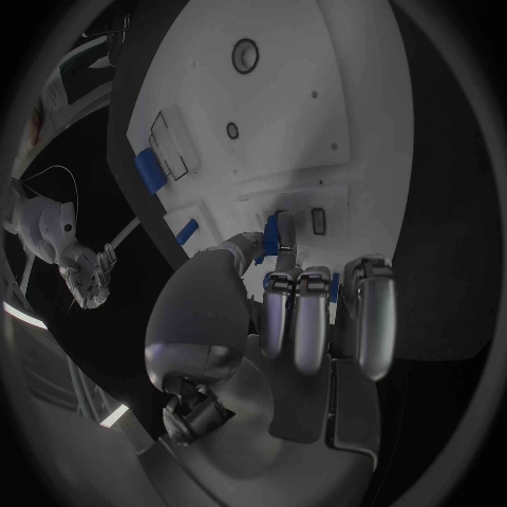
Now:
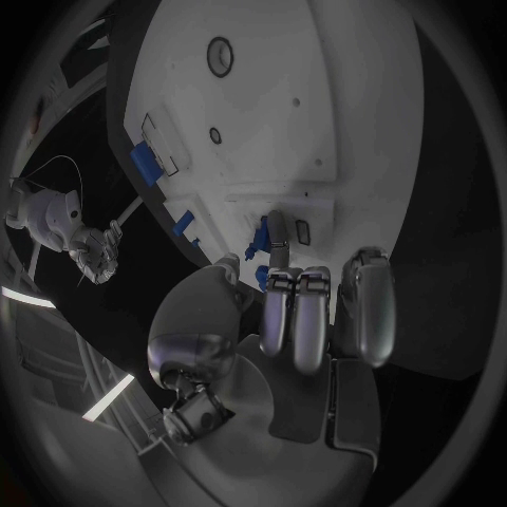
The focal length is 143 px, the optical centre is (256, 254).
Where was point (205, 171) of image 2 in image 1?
[215, 173]
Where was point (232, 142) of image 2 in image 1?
[251, 135]
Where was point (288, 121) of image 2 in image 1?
[307, 112]
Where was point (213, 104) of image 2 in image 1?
[233, 99]
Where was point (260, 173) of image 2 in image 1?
[277, 164]
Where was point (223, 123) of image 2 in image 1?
[242, 117]
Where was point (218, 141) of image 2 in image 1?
[235, 136]
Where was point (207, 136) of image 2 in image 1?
[223, 132]
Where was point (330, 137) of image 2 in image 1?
[343, 124]
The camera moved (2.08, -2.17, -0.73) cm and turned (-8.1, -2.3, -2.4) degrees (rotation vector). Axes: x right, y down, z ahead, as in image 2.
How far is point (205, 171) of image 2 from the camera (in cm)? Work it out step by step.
In image 1: (215, 173)
Lens distortion: too large to triangulate
Estimated depth ≈ 15.1 cm
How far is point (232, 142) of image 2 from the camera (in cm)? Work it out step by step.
In image 1: (251, 135)
Lens distortion: too large to triangulate
Estimated depth ≈ 9.6 cm
